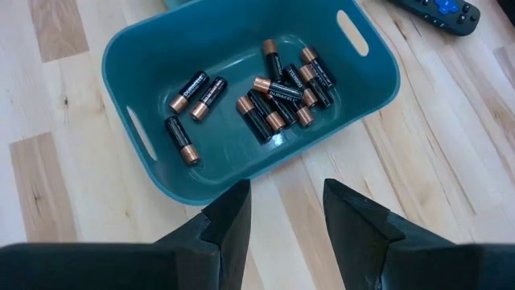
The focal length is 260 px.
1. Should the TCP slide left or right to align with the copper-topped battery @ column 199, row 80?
Left.
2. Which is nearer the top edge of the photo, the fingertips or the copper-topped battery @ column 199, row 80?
The copper-topped battery @ column 199, row 80.
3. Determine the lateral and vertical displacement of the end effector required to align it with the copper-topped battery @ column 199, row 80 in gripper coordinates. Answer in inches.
Left: 2.8 in, up: 1.1 in.
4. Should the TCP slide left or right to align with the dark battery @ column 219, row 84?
Left.
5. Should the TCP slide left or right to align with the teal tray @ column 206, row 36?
Left.
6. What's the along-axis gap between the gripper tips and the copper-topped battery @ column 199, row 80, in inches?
6.6 in.
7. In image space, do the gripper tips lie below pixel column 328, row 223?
No.
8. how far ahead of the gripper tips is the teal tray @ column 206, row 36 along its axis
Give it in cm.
16.4 cm.
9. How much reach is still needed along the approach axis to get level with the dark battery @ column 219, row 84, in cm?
16.7 cm.
